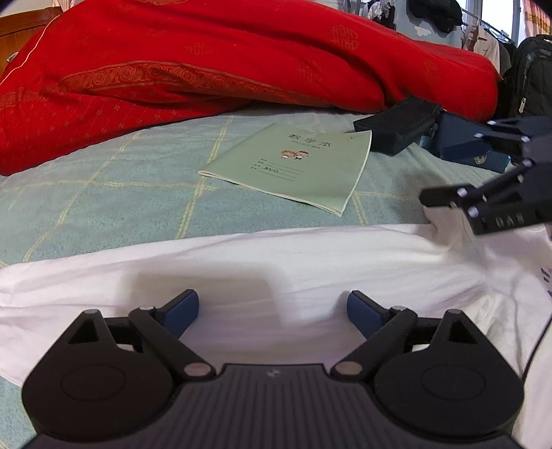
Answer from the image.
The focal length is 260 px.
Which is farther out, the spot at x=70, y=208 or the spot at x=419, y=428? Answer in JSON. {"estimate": "spot at x=70, y=208"}
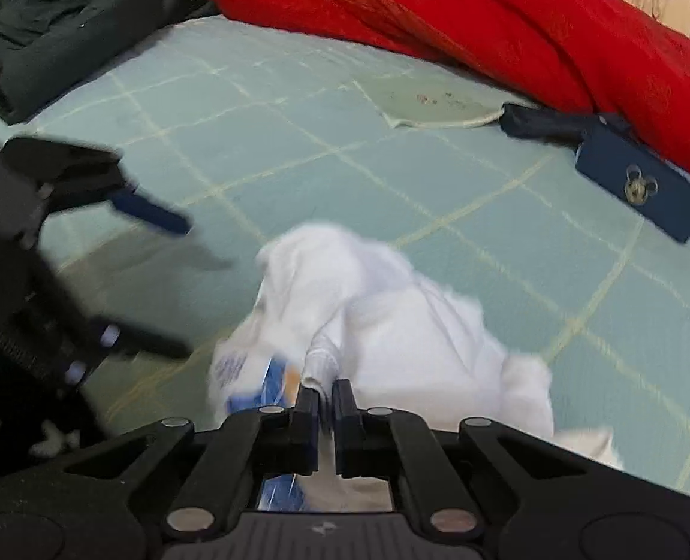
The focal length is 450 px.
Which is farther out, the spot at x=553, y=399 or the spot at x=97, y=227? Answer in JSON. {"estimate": "spot at x=97, y=227"}
